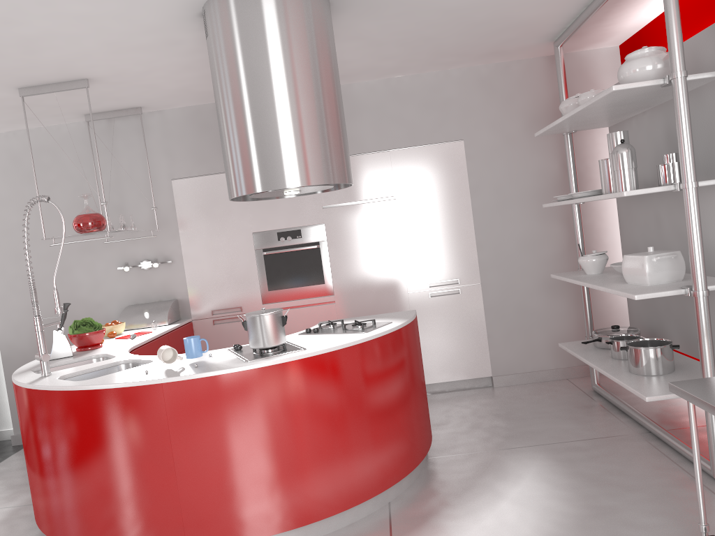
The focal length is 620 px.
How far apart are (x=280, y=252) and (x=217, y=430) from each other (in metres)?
2.45

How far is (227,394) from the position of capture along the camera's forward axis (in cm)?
274

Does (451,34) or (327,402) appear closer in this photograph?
(327,402)

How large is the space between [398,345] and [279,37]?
1.65 m

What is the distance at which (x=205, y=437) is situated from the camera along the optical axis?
8.97 feet

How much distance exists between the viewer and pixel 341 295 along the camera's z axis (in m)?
5.08

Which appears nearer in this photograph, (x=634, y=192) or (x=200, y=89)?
(x=634, y=192)

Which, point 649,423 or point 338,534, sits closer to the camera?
point 338,534

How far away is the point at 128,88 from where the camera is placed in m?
4.30

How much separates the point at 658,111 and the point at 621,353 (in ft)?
4.90

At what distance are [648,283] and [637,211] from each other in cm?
115

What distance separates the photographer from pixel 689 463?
3192mm

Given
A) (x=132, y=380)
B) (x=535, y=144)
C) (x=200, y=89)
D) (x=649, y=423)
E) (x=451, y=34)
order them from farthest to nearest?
1. (x=535, y=144)
2. (x=200, y=89)
3. (x=451, y=34)
4. (x=649, y=423)
5. (x=132, y=380)

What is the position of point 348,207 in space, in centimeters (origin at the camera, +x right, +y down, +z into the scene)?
(-8, -49, 504)

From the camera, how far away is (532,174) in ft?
16.3

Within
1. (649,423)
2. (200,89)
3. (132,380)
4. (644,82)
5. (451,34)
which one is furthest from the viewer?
(200,89)

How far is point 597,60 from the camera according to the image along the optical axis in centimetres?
491

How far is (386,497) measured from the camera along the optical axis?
3.19 metres

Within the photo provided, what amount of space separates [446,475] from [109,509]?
1.74 m

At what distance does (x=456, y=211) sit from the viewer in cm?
501

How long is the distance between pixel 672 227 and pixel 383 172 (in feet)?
7.13

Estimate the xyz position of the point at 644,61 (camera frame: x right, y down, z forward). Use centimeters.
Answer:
(144, -104, 310)

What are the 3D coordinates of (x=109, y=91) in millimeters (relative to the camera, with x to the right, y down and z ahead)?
(-1727, -1227, 4308)
